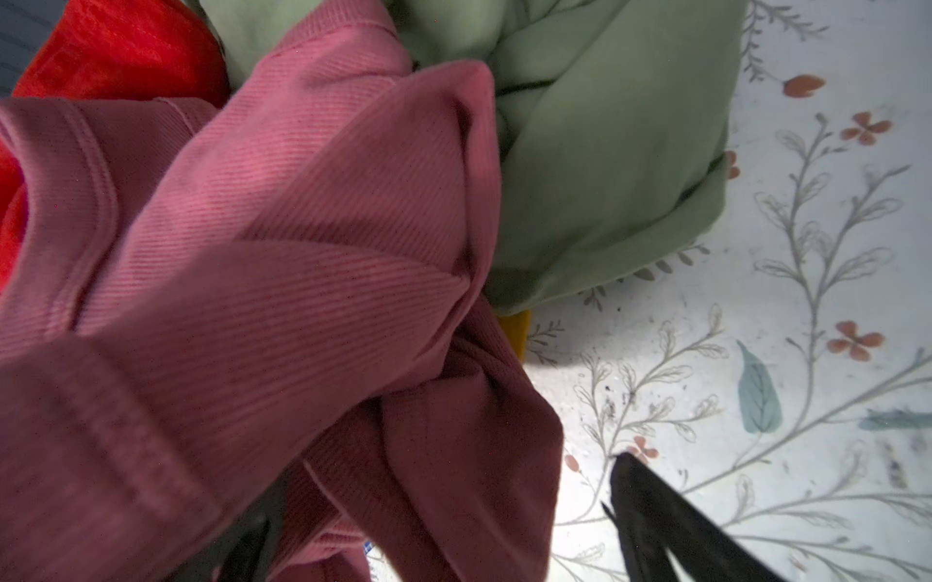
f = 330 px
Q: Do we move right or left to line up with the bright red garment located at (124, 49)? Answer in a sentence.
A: Horizontally, the bright red garment located at (124, 49) is offset from the gripper to the left.
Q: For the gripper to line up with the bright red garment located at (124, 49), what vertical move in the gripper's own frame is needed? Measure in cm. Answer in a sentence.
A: The end-effector-frame vertical offset from the gripper line to the bright red garment located at (124, 49) comes out to 11cm up.
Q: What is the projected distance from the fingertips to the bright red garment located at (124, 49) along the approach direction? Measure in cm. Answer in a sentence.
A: For the fingertips to be even with the bright red garment located at (124, 49), the arm must advance 10cm.
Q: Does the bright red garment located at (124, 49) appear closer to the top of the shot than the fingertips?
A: Yes.
